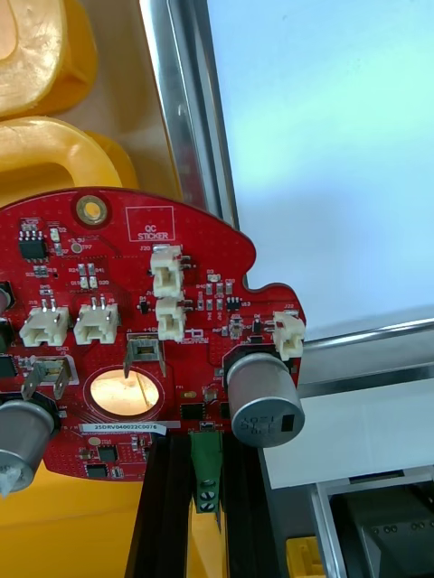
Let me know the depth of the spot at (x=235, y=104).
17.3 cm

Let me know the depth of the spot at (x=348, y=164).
18.6 cm

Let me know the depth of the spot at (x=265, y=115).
17.5 cm

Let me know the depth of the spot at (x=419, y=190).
19.2 cm

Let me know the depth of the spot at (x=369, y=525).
49.0 cm

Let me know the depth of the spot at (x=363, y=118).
17.7 cm

